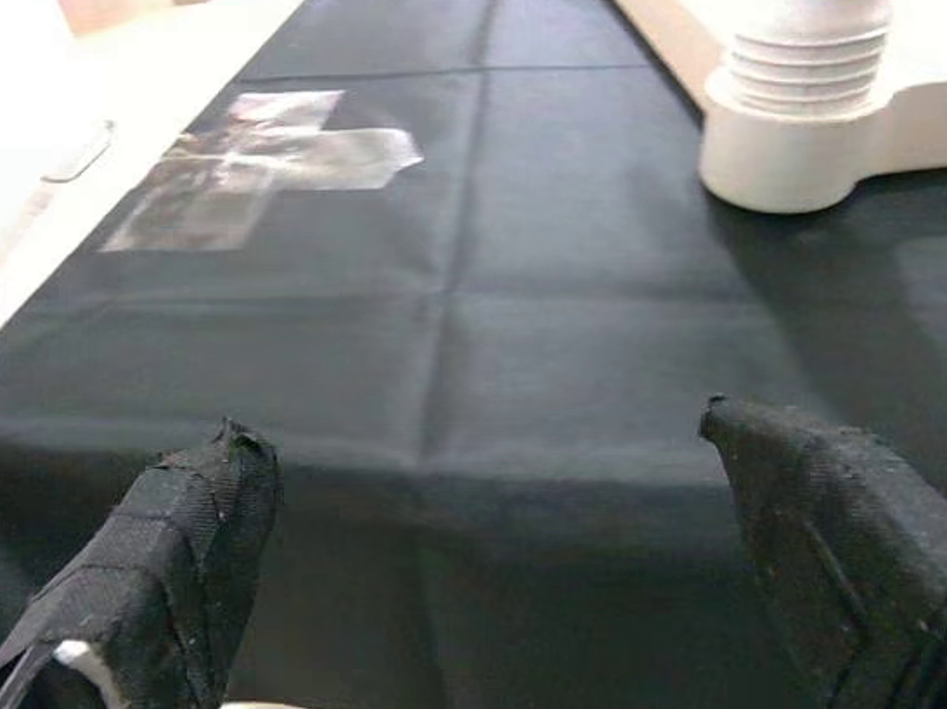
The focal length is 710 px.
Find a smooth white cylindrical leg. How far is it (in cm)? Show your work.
Position in the image: (798, 104)
Edges: (715, 71), (877, 85)
Apparent size = √((877 − 715)² + (85 − 71)²) = 163 px
True size ≈ 5.5 cm
Depth = focal length × true size ÷ apparent size = 710 × 5.5 ÷ 163 = 24.0 cm
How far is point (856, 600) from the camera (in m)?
0.07
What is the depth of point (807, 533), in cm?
7.9
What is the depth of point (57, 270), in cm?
28.9
